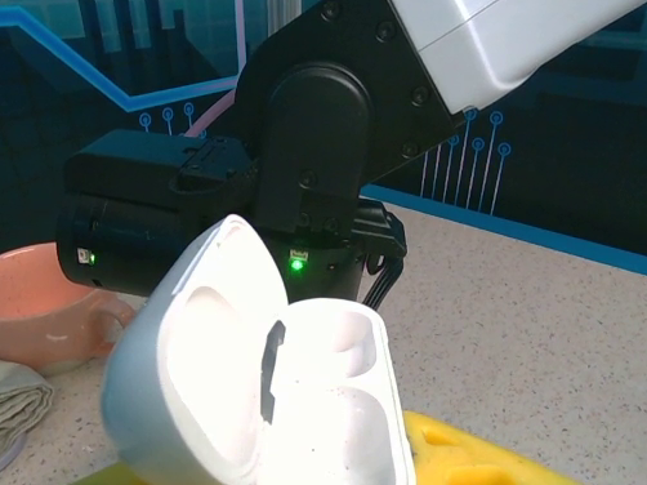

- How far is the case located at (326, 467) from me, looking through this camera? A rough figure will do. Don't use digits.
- six centimetres
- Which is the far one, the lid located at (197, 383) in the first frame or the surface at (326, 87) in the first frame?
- the surface at (326, 87) in the first frame
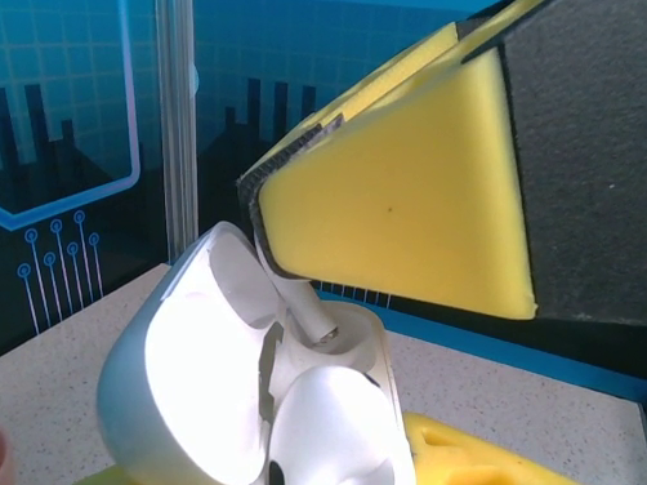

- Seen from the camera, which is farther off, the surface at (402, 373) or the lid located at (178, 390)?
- the surface at (402, 373)
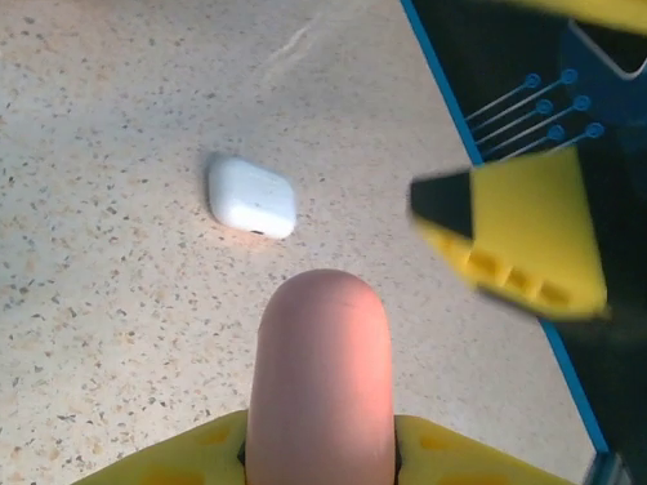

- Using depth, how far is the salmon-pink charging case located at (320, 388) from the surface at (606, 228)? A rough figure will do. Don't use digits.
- thirteen centimetres
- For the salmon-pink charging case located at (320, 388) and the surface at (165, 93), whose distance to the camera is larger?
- the surface at (165, 93)
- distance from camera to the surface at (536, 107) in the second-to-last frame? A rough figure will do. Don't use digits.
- six centimetres
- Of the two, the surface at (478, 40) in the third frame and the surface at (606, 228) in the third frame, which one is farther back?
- the surface at (478, 40) in the third frame
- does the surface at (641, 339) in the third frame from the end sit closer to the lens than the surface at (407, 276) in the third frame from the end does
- yes
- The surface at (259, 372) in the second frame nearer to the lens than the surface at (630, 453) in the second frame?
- yes
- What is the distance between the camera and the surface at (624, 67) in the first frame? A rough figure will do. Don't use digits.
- fifty-seven centimetres
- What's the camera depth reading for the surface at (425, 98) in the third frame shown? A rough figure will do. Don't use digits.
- sixty centimetres
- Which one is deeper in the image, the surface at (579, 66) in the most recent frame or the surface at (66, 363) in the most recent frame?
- the surface at (579, 66) in the most recent frame
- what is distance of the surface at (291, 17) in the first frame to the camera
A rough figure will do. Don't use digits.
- seventy-seven centimetres
